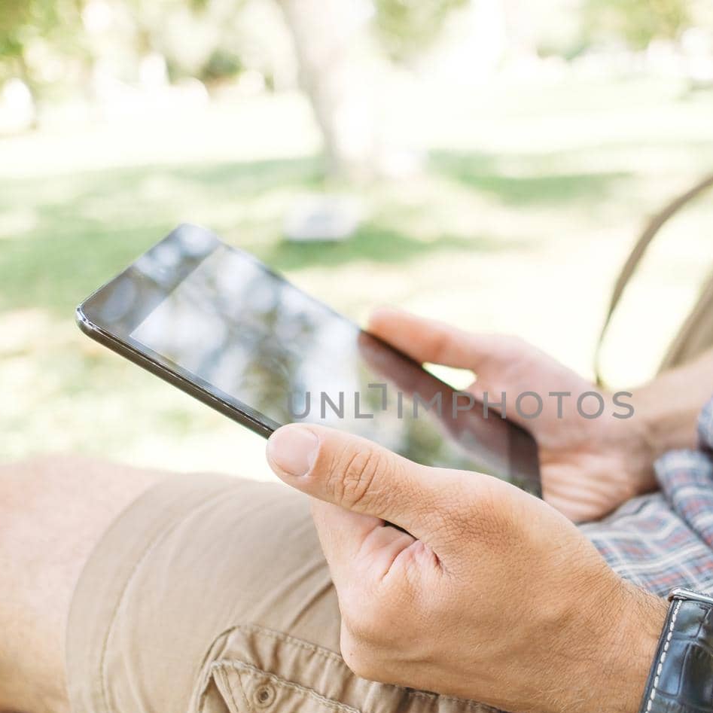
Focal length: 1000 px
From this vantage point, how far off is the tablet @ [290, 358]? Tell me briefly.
Around 0.415 m.
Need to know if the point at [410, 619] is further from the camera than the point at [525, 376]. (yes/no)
No.
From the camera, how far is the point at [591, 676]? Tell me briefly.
Maybe 0.316 m.
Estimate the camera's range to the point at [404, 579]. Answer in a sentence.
I'd estimate 0.313 m.
